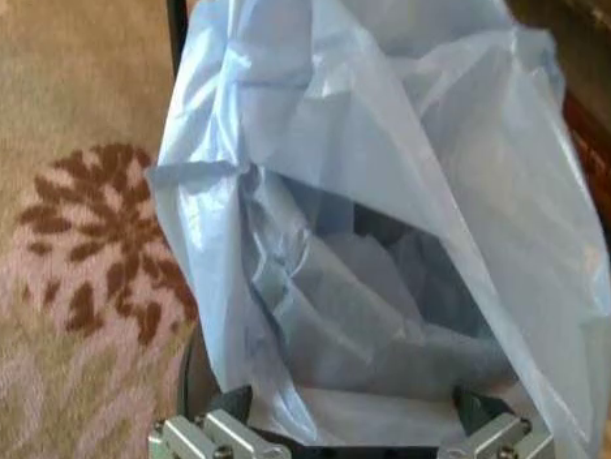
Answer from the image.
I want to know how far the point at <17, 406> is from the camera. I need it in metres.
That's 0.351 m.
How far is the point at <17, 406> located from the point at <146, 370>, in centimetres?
Around 10.0 cm.
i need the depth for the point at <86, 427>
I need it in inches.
Maybe 14.2 in.
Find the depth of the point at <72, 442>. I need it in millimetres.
351 mm from the camera.
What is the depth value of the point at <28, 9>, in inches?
23.8 in from the camera.
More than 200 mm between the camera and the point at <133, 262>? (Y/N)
Y
